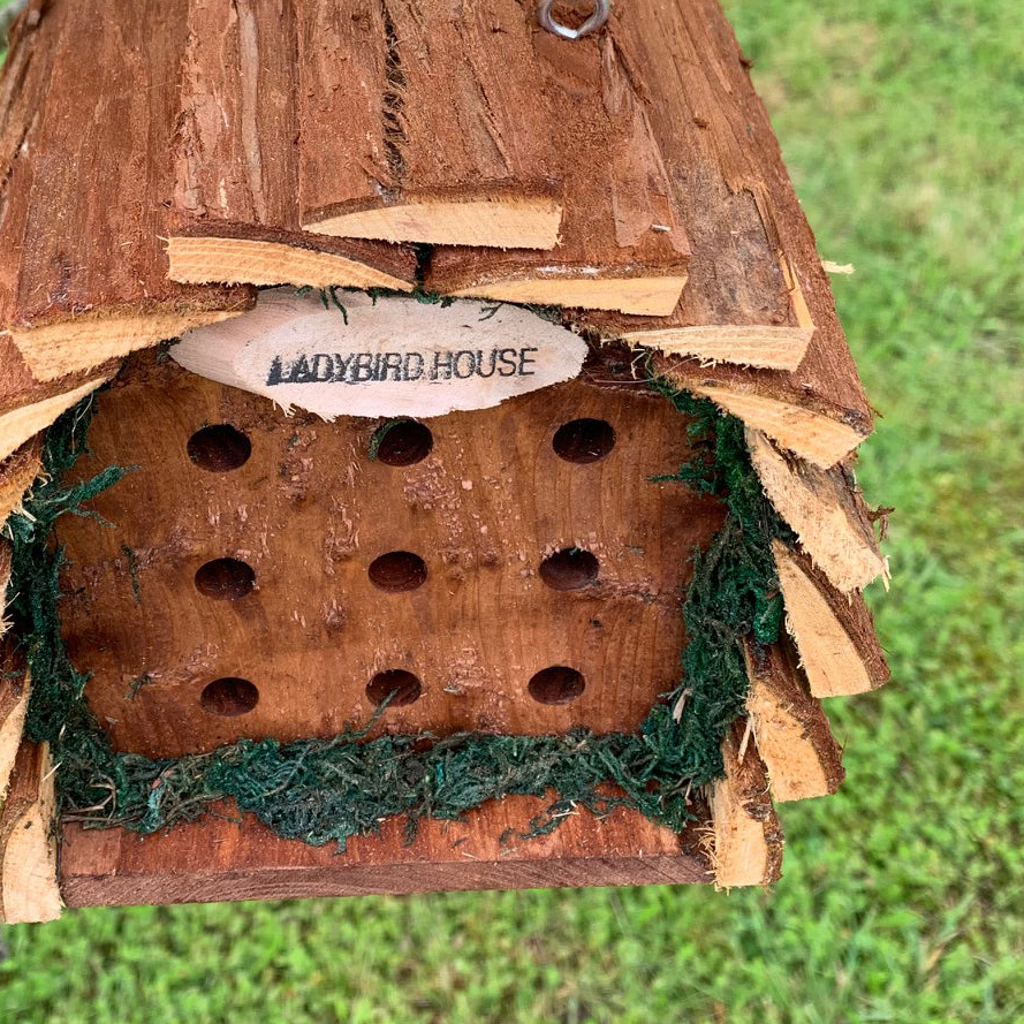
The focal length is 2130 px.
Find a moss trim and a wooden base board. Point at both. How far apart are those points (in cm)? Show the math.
Moss trim: pixel (417, 765), depth ≈ 41.4 cm
Wooden base board: pixel (371, 859), depth ≈ 40.0 cm
Difference across the image ≈ 1.7 cm
Depth difference = 41.4 − 40.0 = 1.4 cm
Total distance = √(difference across the image² + depth difference²) = √(1.7² + 1.4²) = 2.2 cm
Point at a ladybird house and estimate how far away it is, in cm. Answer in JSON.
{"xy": [376, 406], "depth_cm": 35.7}
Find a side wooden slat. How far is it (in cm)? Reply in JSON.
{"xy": [252, 110], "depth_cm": 34.2}
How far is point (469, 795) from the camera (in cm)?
40.6
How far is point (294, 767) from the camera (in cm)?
40.8
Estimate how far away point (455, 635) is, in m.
0.41
